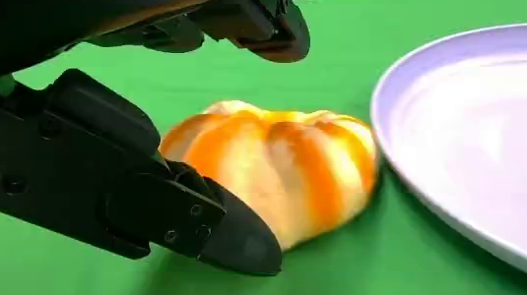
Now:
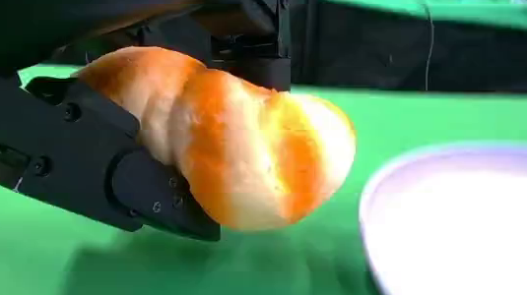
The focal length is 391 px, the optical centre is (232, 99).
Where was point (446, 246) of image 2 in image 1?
[446, 128]
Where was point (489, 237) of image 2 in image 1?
[479, 113]
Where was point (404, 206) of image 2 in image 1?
[408, 102]
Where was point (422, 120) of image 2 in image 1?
[409, 10]
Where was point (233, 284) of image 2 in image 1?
hidden
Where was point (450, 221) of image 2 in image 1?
[447, 106]
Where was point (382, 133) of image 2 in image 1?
[376, 31]
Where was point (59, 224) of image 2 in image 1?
hidden
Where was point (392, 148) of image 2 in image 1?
[387, 46]
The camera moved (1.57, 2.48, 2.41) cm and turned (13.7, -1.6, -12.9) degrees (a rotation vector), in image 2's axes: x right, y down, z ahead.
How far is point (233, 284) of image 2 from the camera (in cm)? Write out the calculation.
In image 1: hidden, so can't triangulate
Depth by eye: about 15.3 cm
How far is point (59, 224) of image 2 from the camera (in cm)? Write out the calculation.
In image 1: hidden, so can't triangulate
Depth by eye: about 19.3 cm
